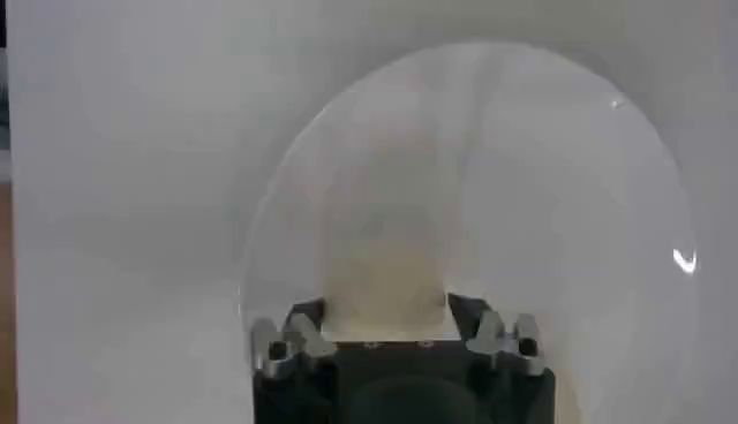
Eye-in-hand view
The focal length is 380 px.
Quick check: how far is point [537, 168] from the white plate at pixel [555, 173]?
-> 13 mm
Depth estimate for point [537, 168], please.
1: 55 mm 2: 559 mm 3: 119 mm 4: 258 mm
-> 4
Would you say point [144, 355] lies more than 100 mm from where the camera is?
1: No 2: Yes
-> 2
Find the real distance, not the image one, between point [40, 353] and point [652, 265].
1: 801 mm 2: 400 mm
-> 2
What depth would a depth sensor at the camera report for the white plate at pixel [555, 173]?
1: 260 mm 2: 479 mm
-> 1
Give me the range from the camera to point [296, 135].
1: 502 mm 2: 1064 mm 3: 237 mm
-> 3
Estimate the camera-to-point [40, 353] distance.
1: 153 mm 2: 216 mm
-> 2
